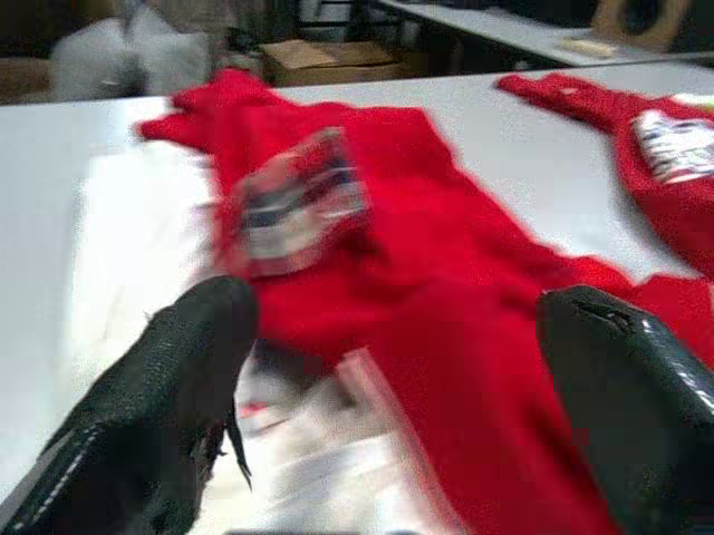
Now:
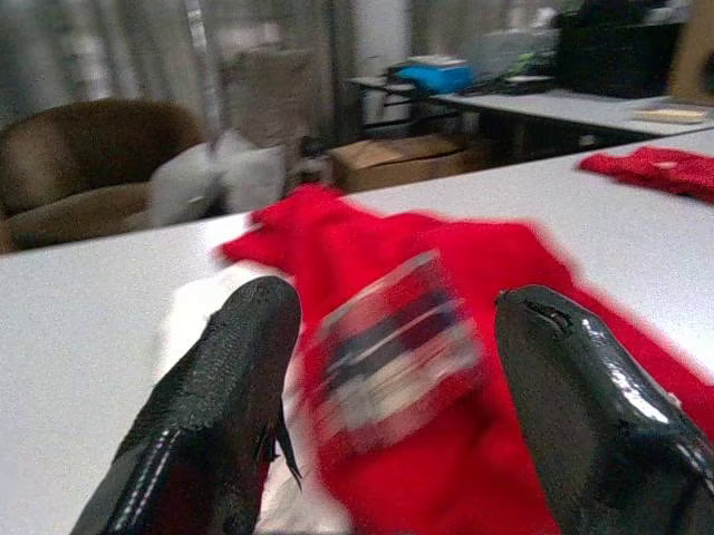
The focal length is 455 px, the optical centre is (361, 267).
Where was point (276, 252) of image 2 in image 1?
[196, 131]
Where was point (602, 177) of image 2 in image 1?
[514, 97]
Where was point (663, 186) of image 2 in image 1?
[562, 110]
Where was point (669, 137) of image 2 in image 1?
[581, 68]
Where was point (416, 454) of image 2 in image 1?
[308, 277]
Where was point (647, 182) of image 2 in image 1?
[550, 104]
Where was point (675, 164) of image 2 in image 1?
[575, 91]
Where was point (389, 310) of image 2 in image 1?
[296, 172]
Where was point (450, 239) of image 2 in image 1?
[355, 117]
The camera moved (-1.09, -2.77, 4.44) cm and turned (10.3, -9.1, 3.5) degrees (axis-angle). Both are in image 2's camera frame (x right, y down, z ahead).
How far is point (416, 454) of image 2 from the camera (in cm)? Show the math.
In image 1: (308, 277)
Lens distortion: small
With the camera's turn undone = (308, 277) rotated by (-10.3, 9.1, -3.5) degrees = (384, 361)
Shift in y = 361 - 454 = -93 px
Pixels from centre = 361 - 267 = 94 px
Depth = (focal length * move down - pixels from centre * move ahead) / shift = (455 * (-2.77) - 94 * 4.44) / (-93) = (-1260.35 - 417.36) / (-93) = -1677.71 / (-93) = 18.0 cm
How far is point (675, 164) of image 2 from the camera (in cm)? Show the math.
In image 1: (575, 91)
Lens distortion: small
With the camera's turn undone = (575, 91) rotated by (-10.3, 9.1, -3.5) degrees = (646, 154)
Shift in x = 646 - 675 = -29 px
Pixels from centre = 646 - 361 = 285 px
Depth = (focal length * move right - pixels from centre * move ahead) / shift = (455 * (-1.09) - 285 * 4.44) / (-29) = (-495.95 - 1265.4) / (-29) = -1761.35 / (-29) = 60.7 cm
